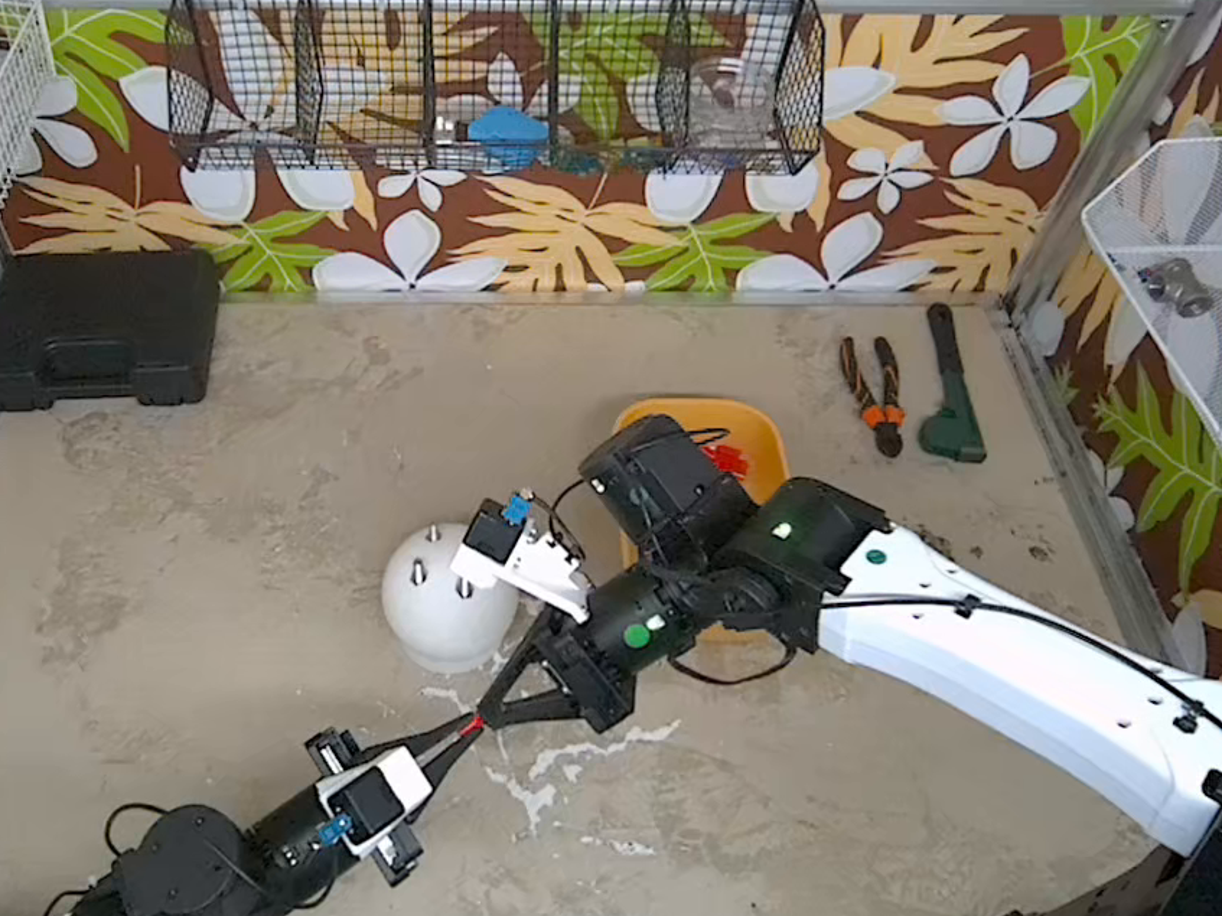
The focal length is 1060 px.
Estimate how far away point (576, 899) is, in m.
0.825
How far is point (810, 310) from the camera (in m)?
1.232
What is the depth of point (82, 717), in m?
0.916
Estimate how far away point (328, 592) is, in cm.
99.5
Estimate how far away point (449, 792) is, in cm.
87.4
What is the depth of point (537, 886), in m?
0.830
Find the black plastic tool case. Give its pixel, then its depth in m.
(110, 326), 1.206 m
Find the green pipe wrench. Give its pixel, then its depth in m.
(954, 430), 1.102 m
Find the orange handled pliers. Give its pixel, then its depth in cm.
(886, 419), 111.0 cm
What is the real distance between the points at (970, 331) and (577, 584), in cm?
77.5
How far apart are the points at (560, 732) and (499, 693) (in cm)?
25.1
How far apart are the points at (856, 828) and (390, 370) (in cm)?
63.1
